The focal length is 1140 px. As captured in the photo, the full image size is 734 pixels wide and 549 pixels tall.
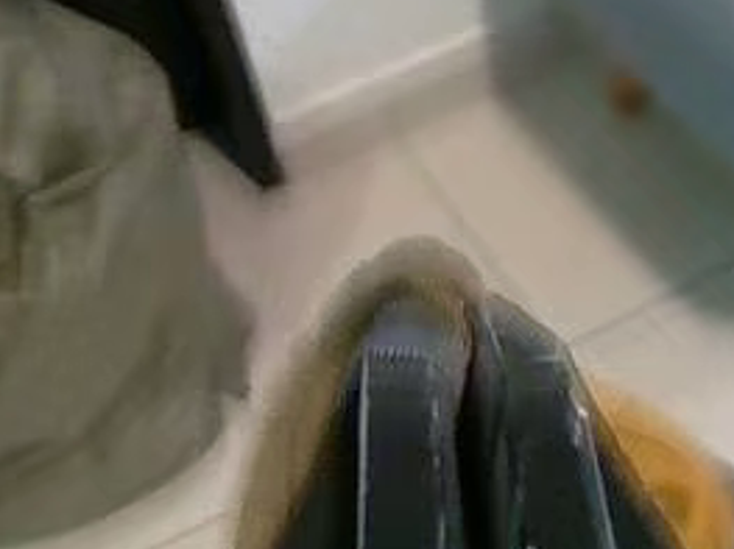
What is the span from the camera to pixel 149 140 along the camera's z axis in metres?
0.894

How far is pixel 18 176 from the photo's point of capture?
2.695ft

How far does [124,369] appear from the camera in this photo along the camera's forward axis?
922mm

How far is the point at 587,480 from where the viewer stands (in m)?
0.074

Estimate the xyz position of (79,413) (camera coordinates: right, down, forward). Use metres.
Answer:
(-0.232, 0.111, 0.919)

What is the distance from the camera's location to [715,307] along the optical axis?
104.7cm

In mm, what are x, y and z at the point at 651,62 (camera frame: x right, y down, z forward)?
(248, -187, 974)

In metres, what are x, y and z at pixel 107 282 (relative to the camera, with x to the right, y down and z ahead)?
(-0.200, 0.005, 0.869)

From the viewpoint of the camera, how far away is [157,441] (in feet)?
3.266

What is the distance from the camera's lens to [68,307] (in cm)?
85.7

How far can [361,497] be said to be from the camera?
3.06 inches

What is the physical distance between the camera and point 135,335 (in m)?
0.917
